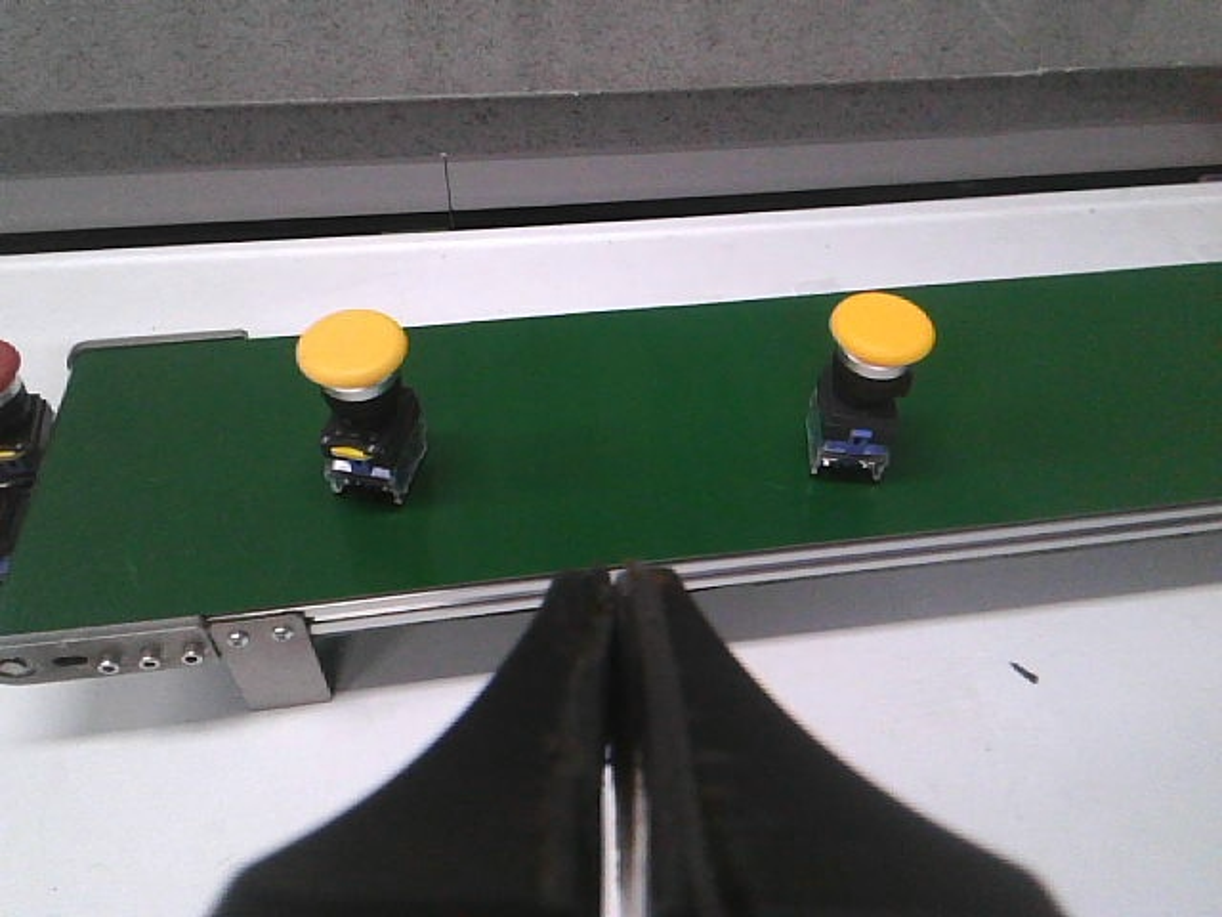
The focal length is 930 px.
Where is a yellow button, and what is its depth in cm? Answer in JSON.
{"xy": [350, 348], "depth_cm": 33.1}
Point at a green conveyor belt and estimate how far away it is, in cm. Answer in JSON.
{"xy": [613, 438], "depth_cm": 40.4}
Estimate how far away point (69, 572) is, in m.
0.348
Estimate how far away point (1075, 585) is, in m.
0.444
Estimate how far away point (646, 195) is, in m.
0.619
